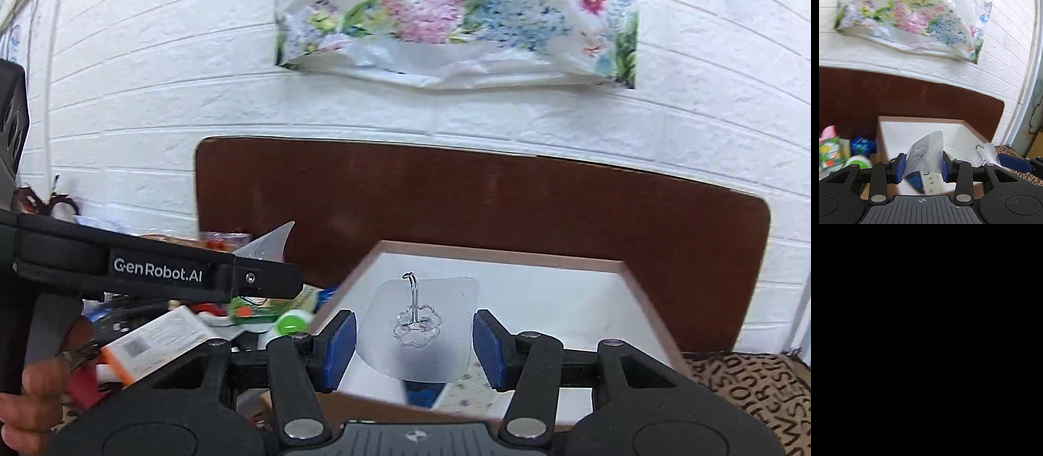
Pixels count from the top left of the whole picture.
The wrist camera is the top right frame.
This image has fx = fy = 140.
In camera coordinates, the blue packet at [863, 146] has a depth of thirty-four centimetres.
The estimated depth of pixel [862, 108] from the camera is thirty-six centimetres.
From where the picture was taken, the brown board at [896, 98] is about forty centimetres away.
